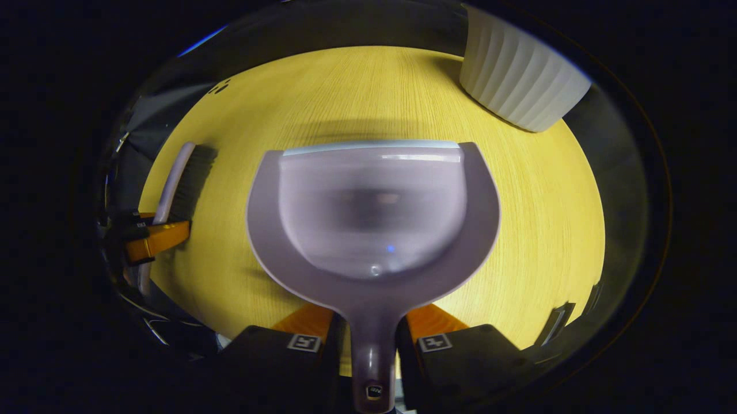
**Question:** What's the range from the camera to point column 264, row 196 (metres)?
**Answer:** 0.143

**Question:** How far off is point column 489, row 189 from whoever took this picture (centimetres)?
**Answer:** 12.4

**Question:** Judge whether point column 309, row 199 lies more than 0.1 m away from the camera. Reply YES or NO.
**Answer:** YES

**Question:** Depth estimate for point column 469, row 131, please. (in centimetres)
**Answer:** 19.6

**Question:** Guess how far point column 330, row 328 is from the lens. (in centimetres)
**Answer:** 8.3

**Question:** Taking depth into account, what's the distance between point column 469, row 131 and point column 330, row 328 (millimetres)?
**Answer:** 272

